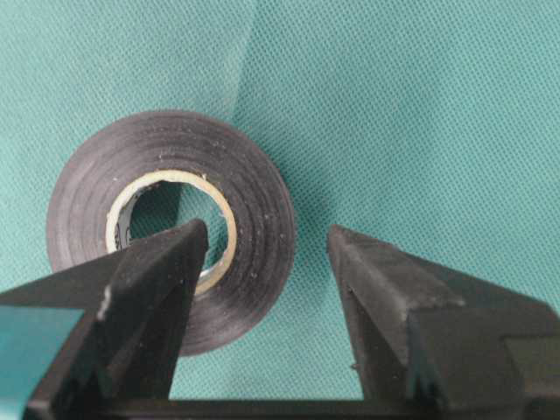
the point at (513,255) camera distance (inches):
7.2
the point at (73,168) compared to the point at (359,66), nearer:
point at (73,168)
the point at (14,280) camera depth (inches):
7.0
